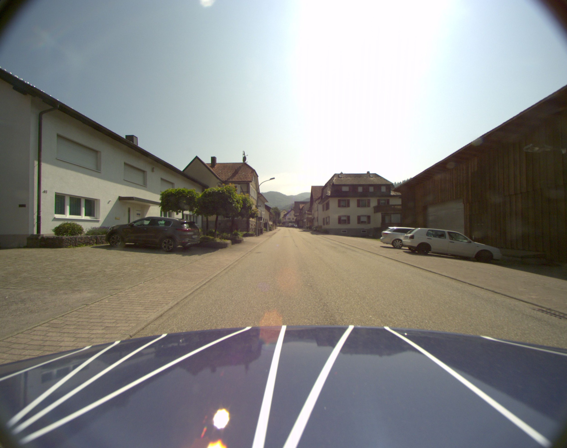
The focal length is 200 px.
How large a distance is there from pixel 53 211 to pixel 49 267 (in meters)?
4.92

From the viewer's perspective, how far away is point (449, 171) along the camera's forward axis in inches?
638

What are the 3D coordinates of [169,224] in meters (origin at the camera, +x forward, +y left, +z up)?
(9.59, 5.54, 0.10)

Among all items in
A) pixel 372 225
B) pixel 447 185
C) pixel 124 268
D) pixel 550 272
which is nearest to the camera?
pixel 124 268

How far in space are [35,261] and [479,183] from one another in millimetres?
22740

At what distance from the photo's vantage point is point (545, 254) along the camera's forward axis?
9135 millimetres

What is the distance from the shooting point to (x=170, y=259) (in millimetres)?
8583

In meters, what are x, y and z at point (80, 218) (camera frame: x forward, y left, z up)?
(10.91, 11.20, 0.41)

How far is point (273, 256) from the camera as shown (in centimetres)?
1069

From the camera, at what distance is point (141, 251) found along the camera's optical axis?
394 inches

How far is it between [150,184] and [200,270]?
1300 centimetres

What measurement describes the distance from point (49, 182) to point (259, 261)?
10.5m

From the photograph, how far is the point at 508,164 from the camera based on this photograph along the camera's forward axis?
10902mm

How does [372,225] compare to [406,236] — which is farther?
[372,225]

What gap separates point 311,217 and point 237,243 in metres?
56.9

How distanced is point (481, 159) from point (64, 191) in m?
24.0

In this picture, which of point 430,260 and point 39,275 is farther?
point 430,260

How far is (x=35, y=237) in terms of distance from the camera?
8.77 meters

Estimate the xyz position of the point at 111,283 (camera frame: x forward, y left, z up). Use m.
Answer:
(5.53, 4.79, -1.58)

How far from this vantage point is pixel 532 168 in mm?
9627

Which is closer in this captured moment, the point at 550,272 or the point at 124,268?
the point at 124,268

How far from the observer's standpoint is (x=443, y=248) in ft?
32.4

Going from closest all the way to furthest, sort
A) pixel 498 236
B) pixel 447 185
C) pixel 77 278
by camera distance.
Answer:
pixel 77 278, pixel 498 236, pixel 447 185
